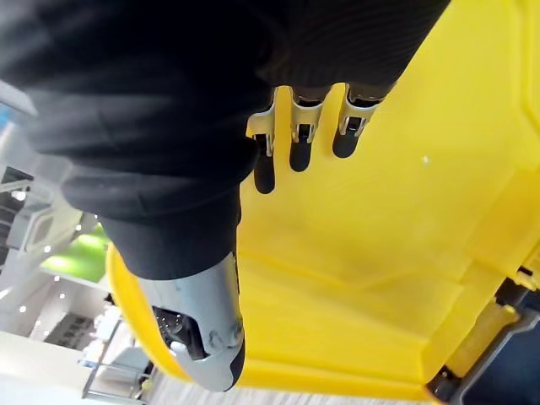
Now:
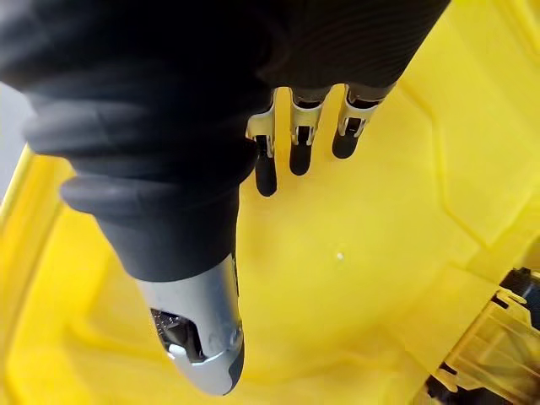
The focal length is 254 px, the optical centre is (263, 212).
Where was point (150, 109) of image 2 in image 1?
on the gripper
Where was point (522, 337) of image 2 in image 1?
out of view
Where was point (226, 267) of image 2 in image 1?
on the gripper
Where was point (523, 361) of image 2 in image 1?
out of view
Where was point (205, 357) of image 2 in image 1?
on the gripper
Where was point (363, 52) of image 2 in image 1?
on the gripper
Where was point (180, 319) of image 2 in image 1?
on the gripper
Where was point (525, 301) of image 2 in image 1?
out of view
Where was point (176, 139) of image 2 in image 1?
on the gripper
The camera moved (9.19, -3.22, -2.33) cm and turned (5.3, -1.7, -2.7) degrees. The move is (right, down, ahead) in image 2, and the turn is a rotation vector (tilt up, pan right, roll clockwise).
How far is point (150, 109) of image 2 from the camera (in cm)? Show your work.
In image 1: it moves with the camera, so can't triangulate
Estimated depth ≈ 4.4 cm
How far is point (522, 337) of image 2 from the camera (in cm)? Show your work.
In image 1: out of view, so can't triangulate
Estimated depth ≈ 18.2 cm
